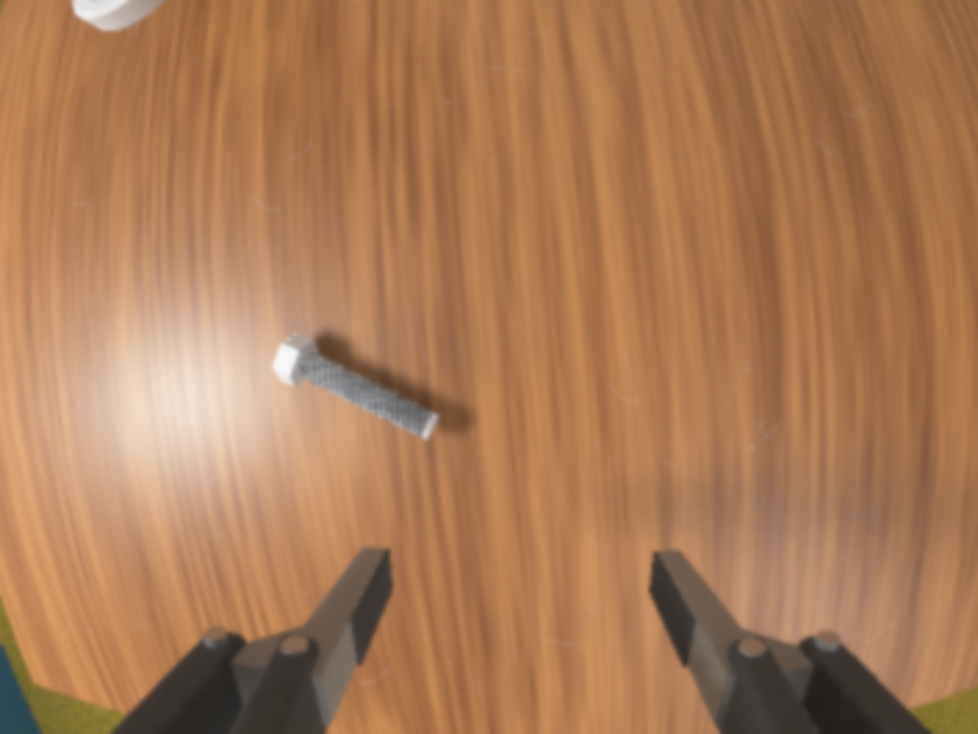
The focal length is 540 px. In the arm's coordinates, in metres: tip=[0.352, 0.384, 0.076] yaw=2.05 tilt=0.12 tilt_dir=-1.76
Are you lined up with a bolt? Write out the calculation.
Bolt: pixel (350, 386)
Where the gripper would land: (535, 504)
Error right in the picture ≈ -0.061 m
Error up in the picture ≈ 0.039 m
Picture right, in the arm's axes = (cos(yaw), sin(yaw)) = (cos(2.05), sin(2.05)) = (-0.461, 0.887)
Picture up, in the arm's axes = (-sin(yaw), cos(yaw)) = (-0.887, -0.461)
Move = error right · picture right + error up · picture up = -0.061 · (-0.461, 0.887) + 0.039 · (-0.887, -0.461) = (-0.006, -0.072) m
Goal = tip + move = (0.352, 0.384) + (-0.006, -0.072) = (0.346, 0.312) m
Distance to move = √((-0.006)² + (-0.072)²) = 0.072 m
Lined up (within 0.02 m)? 0.072 ≥ 0.02, so no
